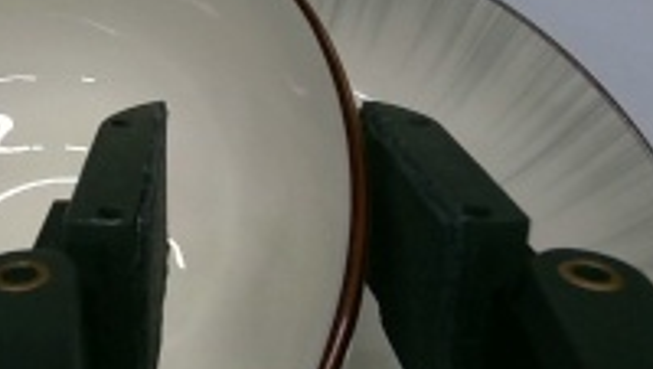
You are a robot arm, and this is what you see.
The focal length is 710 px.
Q1. Give me the depth of the grey ribbed plate near x=524, y=83.
A1. 15.0 centimeters

Q2. How far is the grey ribbed plate near x=524, y=83 away from point x=644, y=73?
A2. 4.1 centimeters

Q3. How far away does point x=445, y=230 sit from the point where this was shot?
A3. 7.4 centimeters

Q4. distance from point x=635, y=207 to point x=445, y=230?
A4. 7.8 centimeters

Q5. How far away from the viewer does point x=644, y=17 sit?
A5. 18.1 centimeters

